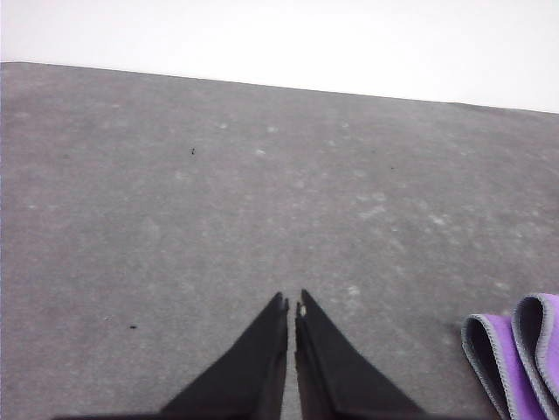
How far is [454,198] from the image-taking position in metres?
0.442

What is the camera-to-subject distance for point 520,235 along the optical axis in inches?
15.48

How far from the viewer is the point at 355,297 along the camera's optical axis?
293mm

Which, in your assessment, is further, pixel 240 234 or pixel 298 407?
pixel 240 234

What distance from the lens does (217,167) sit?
43.6 centimetres

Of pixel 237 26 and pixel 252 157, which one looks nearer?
pixel 252 157

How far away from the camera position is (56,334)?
23.6 cm

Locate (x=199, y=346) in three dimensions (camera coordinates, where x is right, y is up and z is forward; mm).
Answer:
(-55, -83, 241)

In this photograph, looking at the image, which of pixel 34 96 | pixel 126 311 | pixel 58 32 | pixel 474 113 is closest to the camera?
pixel 126 311

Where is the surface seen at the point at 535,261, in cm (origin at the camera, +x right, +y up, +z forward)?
(22.1, -4.7, 36.1)

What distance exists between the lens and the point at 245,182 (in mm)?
417

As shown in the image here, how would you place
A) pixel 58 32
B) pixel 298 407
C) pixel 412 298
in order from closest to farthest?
pixel 298 407
pixel 412 298
pixel 58 32

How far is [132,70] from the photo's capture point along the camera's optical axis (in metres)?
0.689

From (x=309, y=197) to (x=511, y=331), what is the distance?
0.216 metres

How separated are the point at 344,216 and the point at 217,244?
0.129m

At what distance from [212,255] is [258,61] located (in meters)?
0.489

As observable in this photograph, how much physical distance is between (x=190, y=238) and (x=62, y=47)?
53.5 cm

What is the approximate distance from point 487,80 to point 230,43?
1.583ft

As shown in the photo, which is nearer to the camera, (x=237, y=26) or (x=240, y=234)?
(x=240, y=234)

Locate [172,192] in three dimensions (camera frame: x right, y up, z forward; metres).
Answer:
(-0.113, 0.016, 0.381)

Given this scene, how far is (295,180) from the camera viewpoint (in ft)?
1.418

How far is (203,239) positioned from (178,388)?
13.4 centimetres

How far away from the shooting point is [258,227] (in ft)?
1.148
